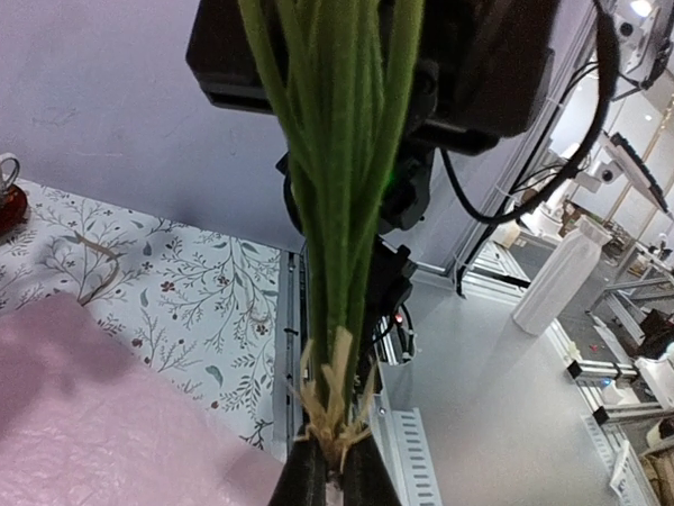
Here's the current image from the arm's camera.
How far from the camera would you say pixel (258, 169) is, in centimetres? No need to be exact.
=> 58 cm.
How far from the camera would you say the red saucer seen at (12, 210) is, in centimetres? No need to be exact.
=> 40 cm.
How far from the camera would you say pixel (140, 240) is, in centimetres? No need to be exact.
=> 48 cm.
